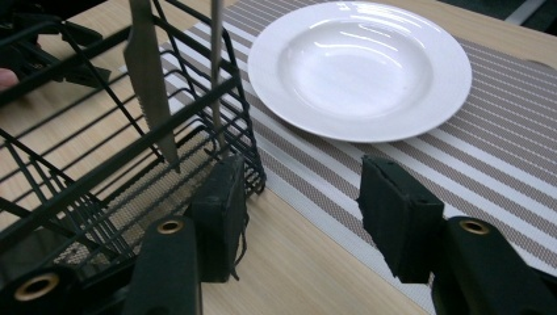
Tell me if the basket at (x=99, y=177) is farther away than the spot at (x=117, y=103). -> nope
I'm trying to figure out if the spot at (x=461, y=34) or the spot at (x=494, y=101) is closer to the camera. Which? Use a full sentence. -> In the depth comparison of the spot at (x=461, y=34) and the spot at (x=494, y=101), the closer one is the spot at (x=494, y=101).
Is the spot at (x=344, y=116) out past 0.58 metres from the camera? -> nope
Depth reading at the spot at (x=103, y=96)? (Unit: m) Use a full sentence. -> Along the camera's viewing axis, the spot at (x=103, y=96) is 0.321 metres out.
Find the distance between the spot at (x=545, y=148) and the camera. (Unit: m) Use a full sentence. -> In this image, the depth of the spot at (x=545, y=148) is roughly 0.248 metres.
